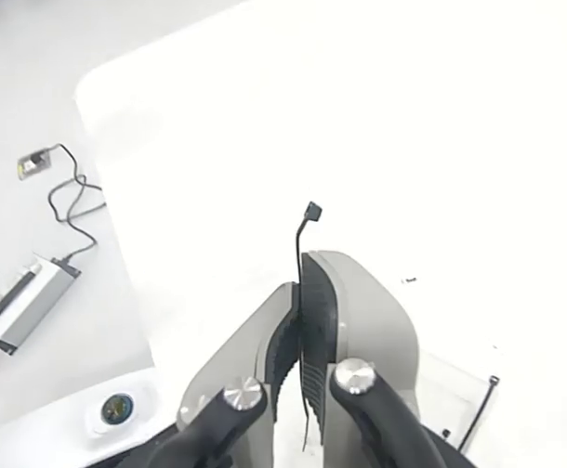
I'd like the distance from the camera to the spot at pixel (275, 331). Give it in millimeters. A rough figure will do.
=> 108
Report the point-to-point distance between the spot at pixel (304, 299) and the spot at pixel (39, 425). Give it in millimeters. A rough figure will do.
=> 732
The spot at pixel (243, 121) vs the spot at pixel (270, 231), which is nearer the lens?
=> spot at pixel (270, 231)
